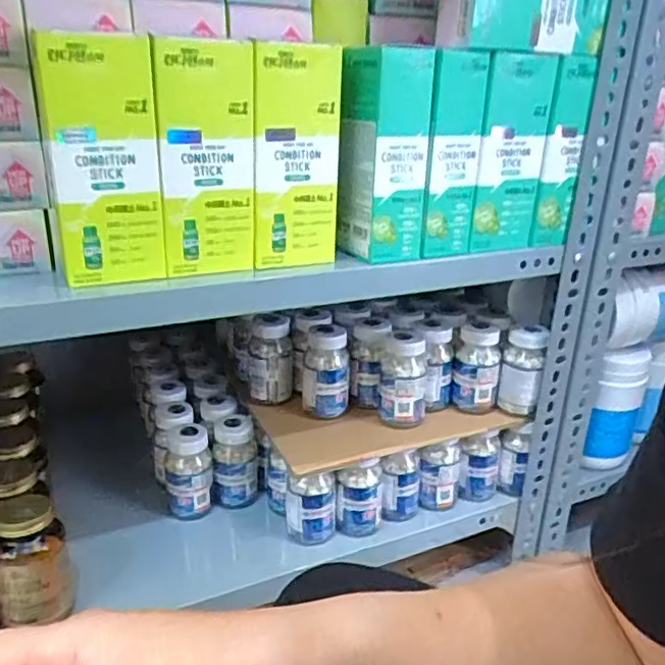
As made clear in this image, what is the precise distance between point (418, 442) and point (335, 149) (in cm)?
30.7

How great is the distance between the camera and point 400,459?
679 mm

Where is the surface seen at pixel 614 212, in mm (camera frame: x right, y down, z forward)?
(283, -120, 645)

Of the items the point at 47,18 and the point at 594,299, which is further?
the point at 594,299

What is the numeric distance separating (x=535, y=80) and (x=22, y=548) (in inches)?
23.04

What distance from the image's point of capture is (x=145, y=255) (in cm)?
47.9

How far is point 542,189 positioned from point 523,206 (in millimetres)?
25

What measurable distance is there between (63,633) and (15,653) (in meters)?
0.016

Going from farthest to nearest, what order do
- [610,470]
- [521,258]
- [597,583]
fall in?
1. [610,470]
2. [521,258]
3. [597,583]

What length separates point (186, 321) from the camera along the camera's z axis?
1.573 feet

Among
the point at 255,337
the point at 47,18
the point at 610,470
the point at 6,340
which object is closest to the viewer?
the point at 6,340

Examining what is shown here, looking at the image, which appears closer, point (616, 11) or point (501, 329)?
point (616, 11)

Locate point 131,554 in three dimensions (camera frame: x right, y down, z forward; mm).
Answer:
(-199, 219, 634)

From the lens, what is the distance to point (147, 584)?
2.012 feet

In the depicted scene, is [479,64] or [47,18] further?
[479,64]

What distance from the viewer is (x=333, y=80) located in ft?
1.772

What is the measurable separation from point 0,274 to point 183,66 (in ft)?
0.685

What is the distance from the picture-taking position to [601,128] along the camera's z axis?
1.975 ft

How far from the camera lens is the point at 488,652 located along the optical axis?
0.949 feet

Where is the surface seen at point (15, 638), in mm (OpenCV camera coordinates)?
(-113, 109, 229)

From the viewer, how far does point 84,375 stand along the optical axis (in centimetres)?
85.8

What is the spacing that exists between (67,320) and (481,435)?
0.457 m

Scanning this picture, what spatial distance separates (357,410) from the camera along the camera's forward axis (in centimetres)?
70.7
